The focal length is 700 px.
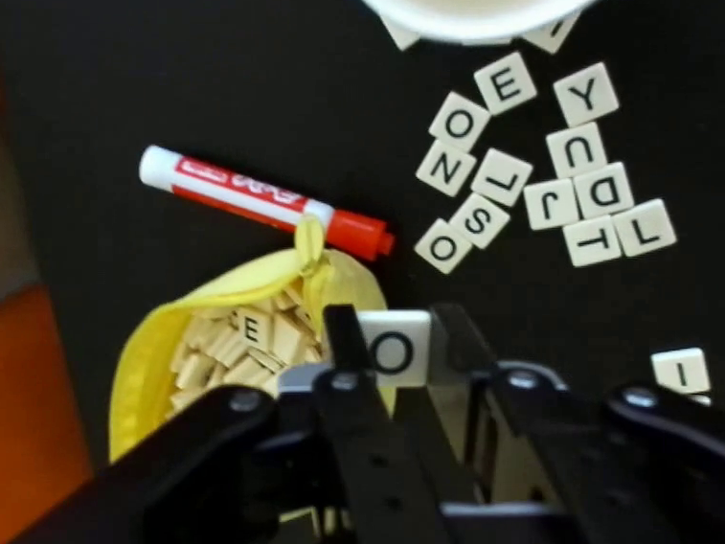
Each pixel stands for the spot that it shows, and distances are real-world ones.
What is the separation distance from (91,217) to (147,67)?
0.284 feet

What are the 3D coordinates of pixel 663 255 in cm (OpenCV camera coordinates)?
(12.0, -0.7, 30.3)

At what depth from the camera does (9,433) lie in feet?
1.771

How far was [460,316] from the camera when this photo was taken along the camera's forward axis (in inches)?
6.38

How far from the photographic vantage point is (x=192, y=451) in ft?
0.338

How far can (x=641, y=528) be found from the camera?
87 millimetres

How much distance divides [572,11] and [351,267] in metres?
0.145

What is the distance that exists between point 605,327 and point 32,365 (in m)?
0.448

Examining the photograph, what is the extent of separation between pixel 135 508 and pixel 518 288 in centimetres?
25.0

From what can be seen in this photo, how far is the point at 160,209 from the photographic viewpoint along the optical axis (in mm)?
343

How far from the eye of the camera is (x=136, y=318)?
0.370 meters

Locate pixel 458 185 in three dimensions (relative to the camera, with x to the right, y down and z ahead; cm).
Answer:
(4.0, -3.7, 30.7)

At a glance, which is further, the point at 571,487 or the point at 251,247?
the point at 251,247

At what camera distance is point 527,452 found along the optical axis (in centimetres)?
10.9

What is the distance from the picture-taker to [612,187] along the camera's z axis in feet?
0.970

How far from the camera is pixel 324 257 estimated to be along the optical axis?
0.288 metres

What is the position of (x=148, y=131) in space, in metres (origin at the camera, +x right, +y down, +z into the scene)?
(-0.103, -0.068, 0.330)

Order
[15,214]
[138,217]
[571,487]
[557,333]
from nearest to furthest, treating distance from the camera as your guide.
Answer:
[571,487], [557,333], [138,217], [15,214]

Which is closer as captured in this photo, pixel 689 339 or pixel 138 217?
pixel 689 339

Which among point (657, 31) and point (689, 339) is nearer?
point (657, 31)

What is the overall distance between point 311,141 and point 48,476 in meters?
0.411

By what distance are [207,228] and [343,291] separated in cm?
9.4

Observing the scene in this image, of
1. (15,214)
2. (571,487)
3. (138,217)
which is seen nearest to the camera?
(571,487)
